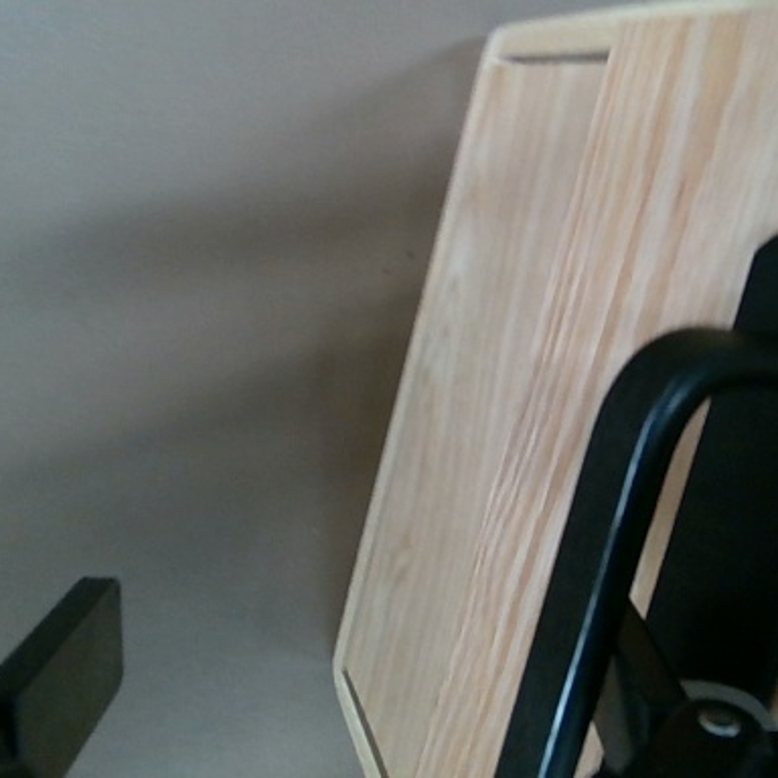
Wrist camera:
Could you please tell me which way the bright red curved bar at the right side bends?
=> The curved bar at the right side is black rather than red, and it bends over towards the right at its top.
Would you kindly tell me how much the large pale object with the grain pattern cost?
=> I'm sorry, but the photo doesn't show what it cost, so I can't tell.
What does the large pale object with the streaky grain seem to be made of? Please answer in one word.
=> Wood
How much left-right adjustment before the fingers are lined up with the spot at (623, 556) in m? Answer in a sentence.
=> The horizontal offset in the image from the tool tip to the spot at (623, 556) is 0.047 m to the right.
